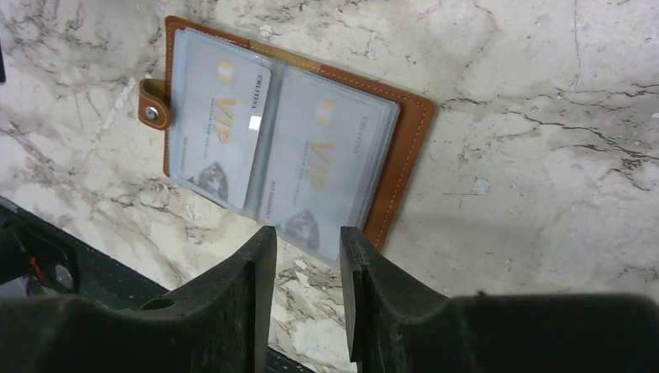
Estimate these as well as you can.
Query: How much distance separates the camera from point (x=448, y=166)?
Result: 6.5 inches
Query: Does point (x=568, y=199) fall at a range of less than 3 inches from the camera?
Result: no
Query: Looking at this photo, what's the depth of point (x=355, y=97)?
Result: 6.5 inches
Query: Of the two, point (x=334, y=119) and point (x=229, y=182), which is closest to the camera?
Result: point (x=334, y=119)
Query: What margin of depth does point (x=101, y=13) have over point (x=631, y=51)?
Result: 4.6 inches
